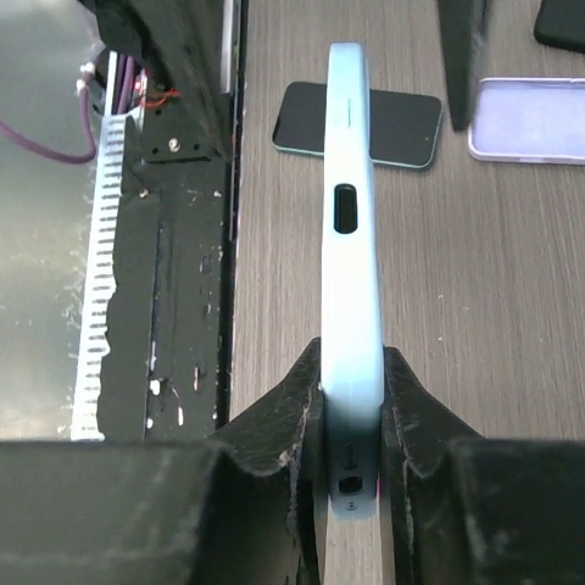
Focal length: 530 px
the lavender case seen at 547,121 camera range (inches)	17.7
direct distance the light blue phone case seen at 350,297–the lavender case seen at 547,121 (inches)	15.8
the light blue phone case seen at 350,297 aperture needed (inches)	0.5
the light blue phone case seen at 350,297 distance to camera (inches)	4.4
